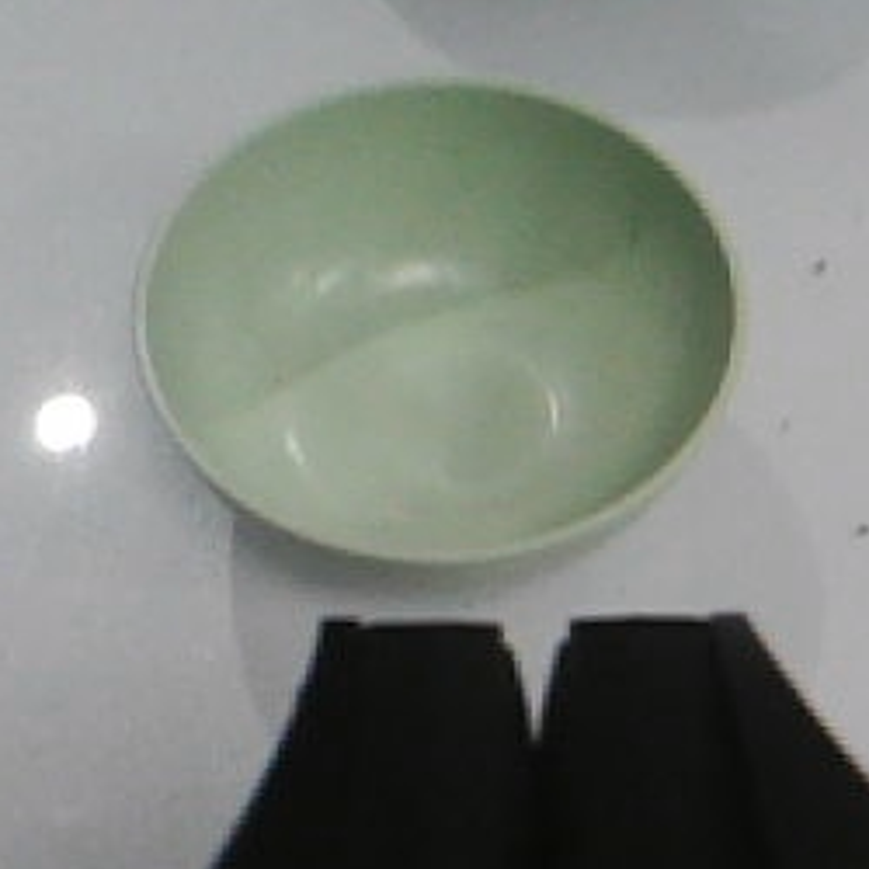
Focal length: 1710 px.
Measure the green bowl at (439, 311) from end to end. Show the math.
True size ≈ 13.7 cm
Edge pixels: (137, 323), (738, 323)
Size in pixels = 738 - 137 = 601 px
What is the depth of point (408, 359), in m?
0.45
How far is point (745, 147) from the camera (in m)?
0.49
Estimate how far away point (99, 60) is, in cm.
50.3
